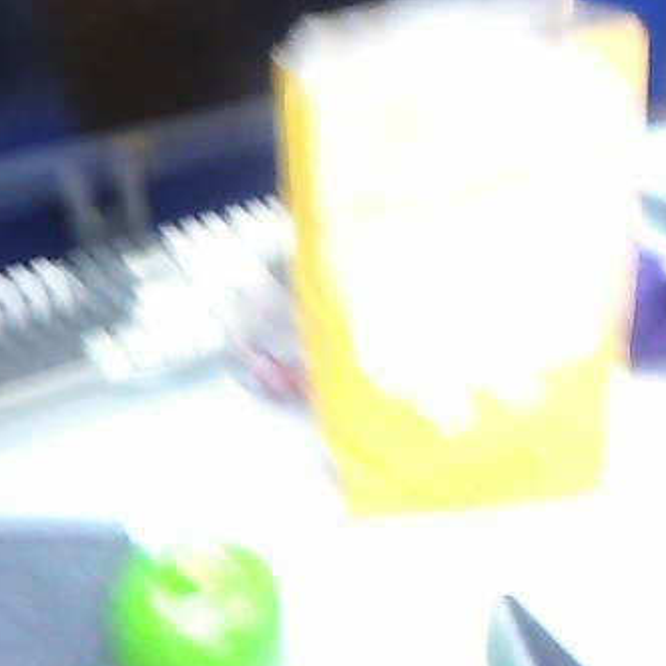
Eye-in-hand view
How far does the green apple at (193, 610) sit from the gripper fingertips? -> Approx. 31.8 centimetres.
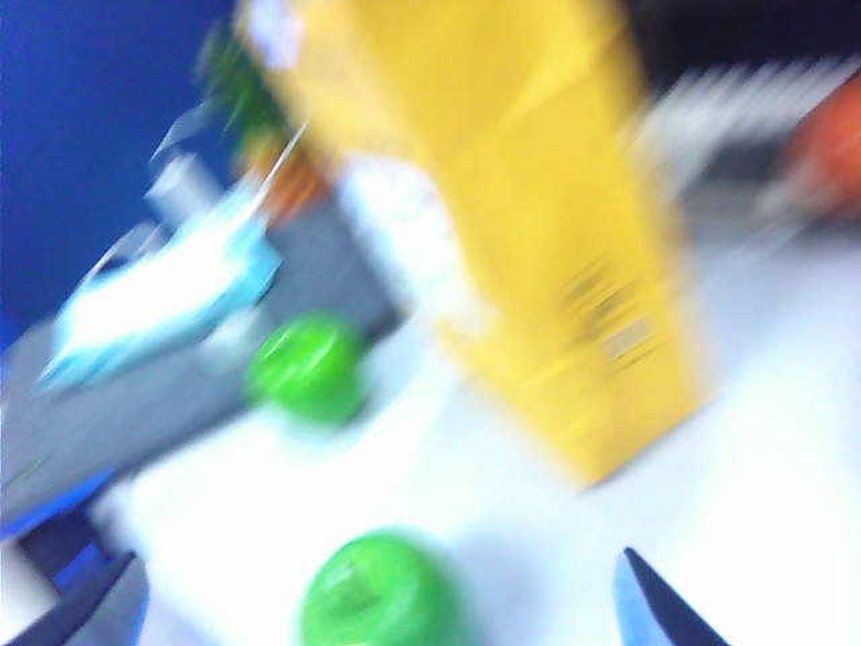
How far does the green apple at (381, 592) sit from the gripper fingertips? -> Approx. 19.4 centimetres.
